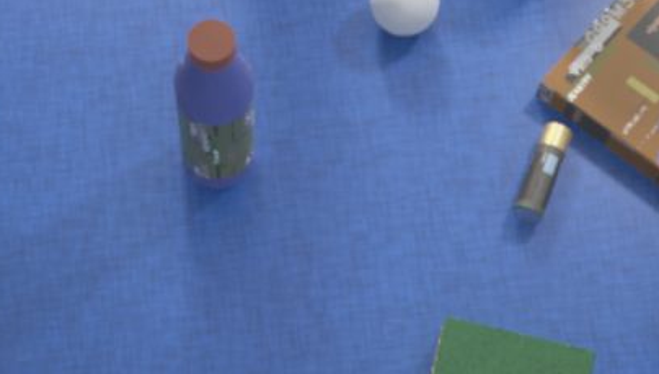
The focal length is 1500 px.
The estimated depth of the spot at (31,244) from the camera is one thousand twenty-nine millimetres.
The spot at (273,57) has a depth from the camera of one thousand one hundred millimetres.
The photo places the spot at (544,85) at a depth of one thousand seventy-eight millimetres.
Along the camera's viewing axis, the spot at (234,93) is nine hundred forty-eight millimetres out.
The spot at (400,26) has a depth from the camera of one thousand eighty-two millimetres.
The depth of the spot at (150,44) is one thousand one hundred millimetres.
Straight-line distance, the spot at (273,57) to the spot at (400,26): ninety-six millimetres.
